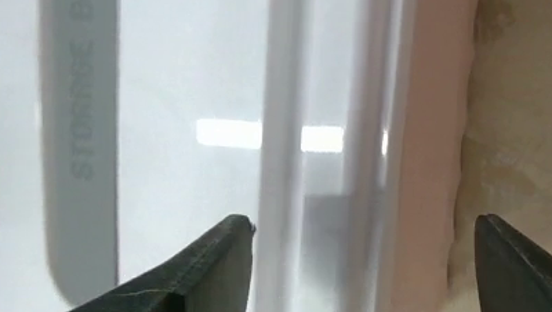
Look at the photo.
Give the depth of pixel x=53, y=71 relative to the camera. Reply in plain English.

The camera is separated from pixel x=53, y=71 by 21.1 cm.

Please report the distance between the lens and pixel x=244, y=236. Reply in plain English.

Pixel x=244, y=236 has a depth from the camera of 14.2 cm.

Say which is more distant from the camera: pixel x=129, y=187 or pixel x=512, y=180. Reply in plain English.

Between pixel x=129, y=187 and pixel x=512, y=180, the more distant from the lens is pixel x=512, y=180.

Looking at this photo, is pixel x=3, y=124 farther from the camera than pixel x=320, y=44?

yes

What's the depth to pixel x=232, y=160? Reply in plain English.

Judging by eye, pixel x=232, y=160 is 16.9 cm from the camera.

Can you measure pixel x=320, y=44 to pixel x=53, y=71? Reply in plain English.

The distance from pixel x=320, y=44 to pixel x=53, y=71 is 10.5 cm.

